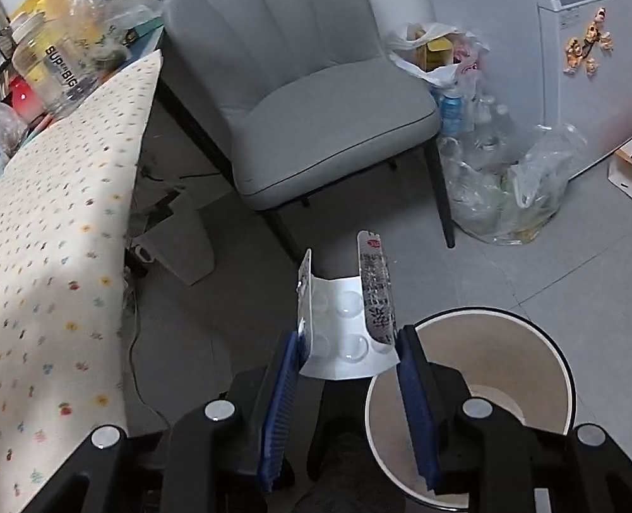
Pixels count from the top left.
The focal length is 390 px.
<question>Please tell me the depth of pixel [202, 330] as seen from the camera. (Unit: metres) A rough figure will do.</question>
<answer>~1.15 m.</answer>
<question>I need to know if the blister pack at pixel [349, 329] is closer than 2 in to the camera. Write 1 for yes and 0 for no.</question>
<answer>0</answer>
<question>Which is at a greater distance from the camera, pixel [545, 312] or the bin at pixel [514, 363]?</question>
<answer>Pixel [545, 312].</answer>
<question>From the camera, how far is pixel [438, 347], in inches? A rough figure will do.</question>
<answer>~19 in.</answer>
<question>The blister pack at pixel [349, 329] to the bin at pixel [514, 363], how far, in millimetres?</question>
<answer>~450 mm.</answer>
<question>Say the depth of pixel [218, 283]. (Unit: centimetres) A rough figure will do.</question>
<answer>~124 cm.</answer>
